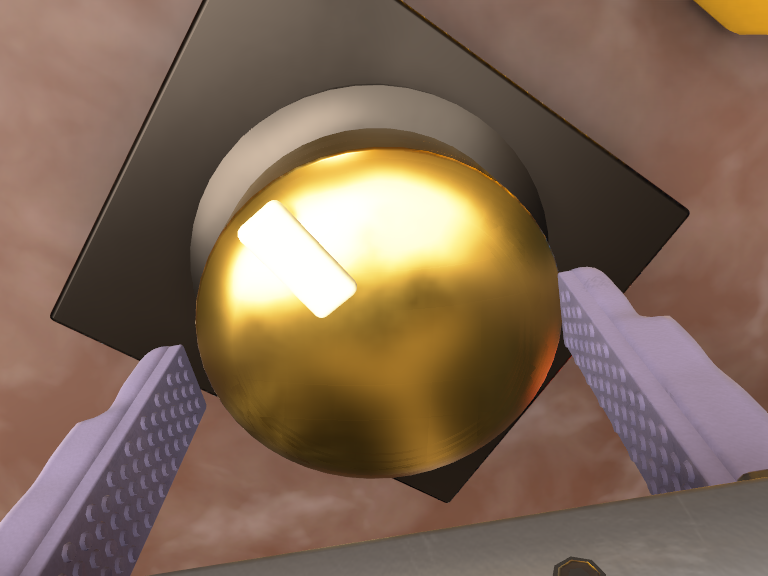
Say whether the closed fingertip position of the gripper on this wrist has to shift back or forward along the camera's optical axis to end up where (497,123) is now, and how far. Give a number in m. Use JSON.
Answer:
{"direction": "forward", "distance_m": 0.025}

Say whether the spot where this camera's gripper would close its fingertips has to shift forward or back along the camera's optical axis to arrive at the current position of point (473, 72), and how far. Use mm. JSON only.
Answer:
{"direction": "forward", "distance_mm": 19}

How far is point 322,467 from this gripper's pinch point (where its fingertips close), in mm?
38

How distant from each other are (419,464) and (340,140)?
8.6 centimetres

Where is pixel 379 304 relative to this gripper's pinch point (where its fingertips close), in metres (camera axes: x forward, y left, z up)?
(-0.015, -0.002, 0.010)

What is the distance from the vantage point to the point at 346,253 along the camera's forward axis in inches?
5.17

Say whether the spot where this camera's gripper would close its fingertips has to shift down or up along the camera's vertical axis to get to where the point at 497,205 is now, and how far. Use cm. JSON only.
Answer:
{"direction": "up", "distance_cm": 3.3}

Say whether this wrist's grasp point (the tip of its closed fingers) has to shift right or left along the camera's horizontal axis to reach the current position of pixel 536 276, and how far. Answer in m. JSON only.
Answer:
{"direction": "right", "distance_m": 0.039}

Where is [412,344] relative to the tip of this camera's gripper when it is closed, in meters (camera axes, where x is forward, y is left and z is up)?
(-0.011, -0.009, 0.000)

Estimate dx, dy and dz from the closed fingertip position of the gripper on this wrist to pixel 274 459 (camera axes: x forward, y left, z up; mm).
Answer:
(127, 49, -67)

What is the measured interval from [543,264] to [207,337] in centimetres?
8.2

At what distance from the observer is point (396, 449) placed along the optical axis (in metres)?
0.15

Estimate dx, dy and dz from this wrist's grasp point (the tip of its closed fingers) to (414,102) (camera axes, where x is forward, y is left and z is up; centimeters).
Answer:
(1.4, -1.1, 6.6)

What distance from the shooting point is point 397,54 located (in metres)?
0.17

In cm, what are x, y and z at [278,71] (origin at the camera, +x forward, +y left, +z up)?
(16.7, 3.0, 6.1)

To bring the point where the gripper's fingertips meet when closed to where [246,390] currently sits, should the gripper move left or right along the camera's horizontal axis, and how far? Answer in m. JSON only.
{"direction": "left", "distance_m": 0.030}

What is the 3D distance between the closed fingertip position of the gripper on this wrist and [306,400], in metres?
0.02

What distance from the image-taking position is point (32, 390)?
25.6 centimetres

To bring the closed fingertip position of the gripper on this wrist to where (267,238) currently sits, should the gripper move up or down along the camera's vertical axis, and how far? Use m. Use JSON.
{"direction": "up", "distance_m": 0.024}

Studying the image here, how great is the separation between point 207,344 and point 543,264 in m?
0.08
